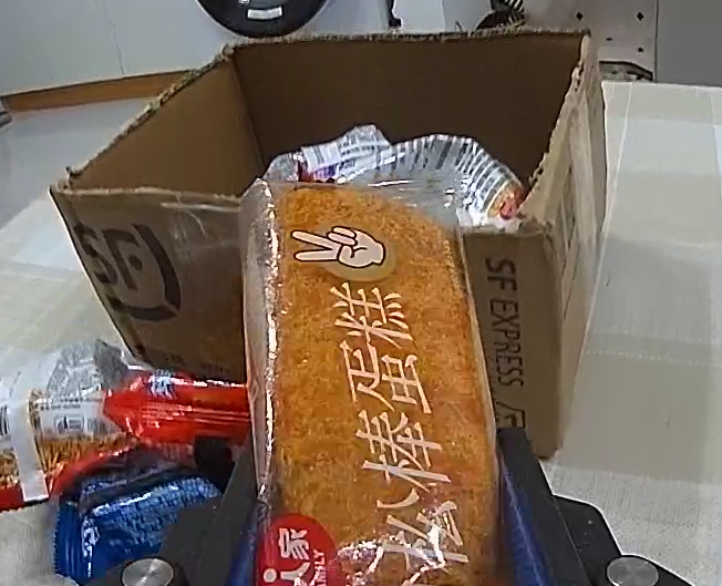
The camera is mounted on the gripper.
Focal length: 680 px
### the depth at the surface at 323,324?
a: 12 cm b: 40 cm c: 27 cm d: 18 cm
a

### the depth at the surface at 687,110?
a: 25 cm b: 46 cm c: 84 cm d: 14 cm
b

### the depth at the surface at 156,287?
a: 28 cm b: 232 cm c: 57 cm d: 115 cm
a

